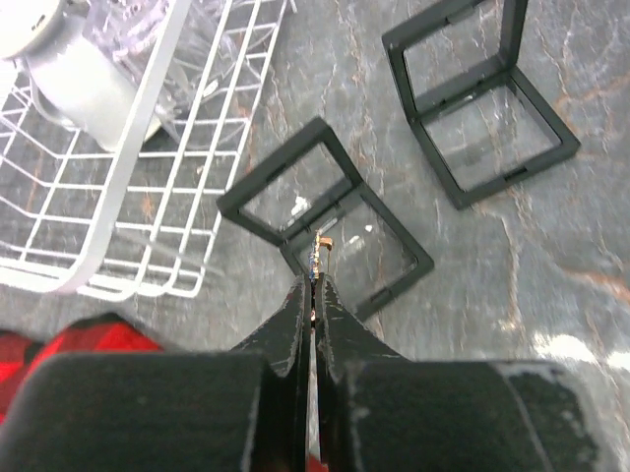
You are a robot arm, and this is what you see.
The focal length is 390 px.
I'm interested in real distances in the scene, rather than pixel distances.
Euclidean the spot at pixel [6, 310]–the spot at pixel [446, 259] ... 39.0 centimeters
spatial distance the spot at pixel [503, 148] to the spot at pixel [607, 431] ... 14.7 centimeters
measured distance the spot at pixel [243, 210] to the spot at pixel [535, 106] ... 17.3 centimeters
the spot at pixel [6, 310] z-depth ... 35.3 centimeters
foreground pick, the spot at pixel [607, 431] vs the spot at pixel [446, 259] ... the spot at pixel [607, 431]
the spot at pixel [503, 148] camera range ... 22.1 centimeters
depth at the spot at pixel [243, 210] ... 20.8 centimeters
